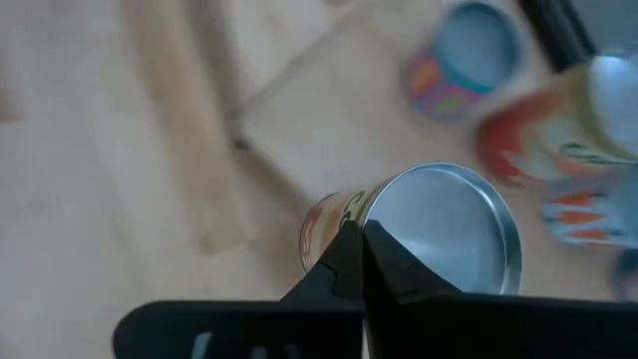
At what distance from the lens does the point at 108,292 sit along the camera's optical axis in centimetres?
23.2

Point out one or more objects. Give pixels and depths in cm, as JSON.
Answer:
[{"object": "can", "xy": [439, 234], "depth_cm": 13.2}]

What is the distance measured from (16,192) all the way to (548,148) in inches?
14.67

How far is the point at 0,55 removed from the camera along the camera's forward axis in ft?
0.83

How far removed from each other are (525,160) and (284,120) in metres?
0.17

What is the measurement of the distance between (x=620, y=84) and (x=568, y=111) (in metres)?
0.03

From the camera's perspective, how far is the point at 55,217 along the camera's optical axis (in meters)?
0.24

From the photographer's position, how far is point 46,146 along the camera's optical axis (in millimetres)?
246

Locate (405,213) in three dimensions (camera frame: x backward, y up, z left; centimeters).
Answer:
(-12.8, -1.3, -3.3)

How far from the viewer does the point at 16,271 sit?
0.22 meters

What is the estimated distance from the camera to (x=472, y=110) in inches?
10.94

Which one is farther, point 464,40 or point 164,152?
point 164,152

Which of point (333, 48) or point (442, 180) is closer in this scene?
point (442, 180)

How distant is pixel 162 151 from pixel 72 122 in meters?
0.07

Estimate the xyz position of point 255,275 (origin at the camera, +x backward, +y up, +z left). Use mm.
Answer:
(-256, -74, 51)

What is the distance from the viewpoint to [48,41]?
264 millimetres

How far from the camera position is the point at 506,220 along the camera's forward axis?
0.14 meters
